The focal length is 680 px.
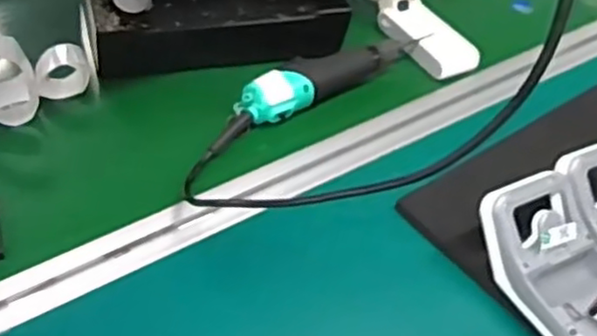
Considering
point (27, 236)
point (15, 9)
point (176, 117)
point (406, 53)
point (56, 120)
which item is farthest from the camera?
point (15, 9)

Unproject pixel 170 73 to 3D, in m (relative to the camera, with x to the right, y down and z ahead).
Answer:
(-0.133, -0.097, 0.701)

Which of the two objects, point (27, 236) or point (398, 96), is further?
point (398, 96)

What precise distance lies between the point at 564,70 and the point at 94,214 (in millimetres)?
520

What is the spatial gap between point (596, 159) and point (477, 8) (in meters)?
0.31

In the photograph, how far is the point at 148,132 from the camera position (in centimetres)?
65.1

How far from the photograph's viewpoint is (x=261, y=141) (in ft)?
2.19

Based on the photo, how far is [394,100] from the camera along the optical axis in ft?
2.36

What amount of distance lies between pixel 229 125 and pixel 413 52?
0.726 feet

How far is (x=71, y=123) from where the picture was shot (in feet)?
2.03

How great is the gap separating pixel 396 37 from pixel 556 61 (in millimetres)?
183

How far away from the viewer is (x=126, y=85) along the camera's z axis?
2.200 feet

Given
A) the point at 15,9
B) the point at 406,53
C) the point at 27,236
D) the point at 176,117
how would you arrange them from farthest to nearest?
the point at 15,9
the point at 406,53
the point at 176,117
the point at 27,236

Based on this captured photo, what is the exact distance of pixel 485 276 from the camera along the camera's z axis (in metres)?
0.55

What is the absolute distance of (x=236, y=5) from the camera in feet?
2.49

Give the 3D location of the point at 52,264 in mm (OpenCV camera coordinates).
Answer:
(-190, 73, 498)

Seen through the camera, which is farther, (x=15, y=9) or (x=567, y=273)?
(x=15, y=9)

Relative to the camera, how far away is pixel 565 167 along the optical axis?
0.58m

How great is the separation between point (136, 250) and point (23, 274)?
0.299 ft

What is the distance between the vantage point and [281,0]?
772mm

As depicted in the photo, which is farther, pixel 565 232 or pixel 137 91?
pixel 137 91

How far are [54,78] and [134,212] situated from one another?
0.15 meters

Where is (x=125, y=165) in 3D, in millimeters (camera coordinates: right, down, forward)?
(-161, -3, 617)
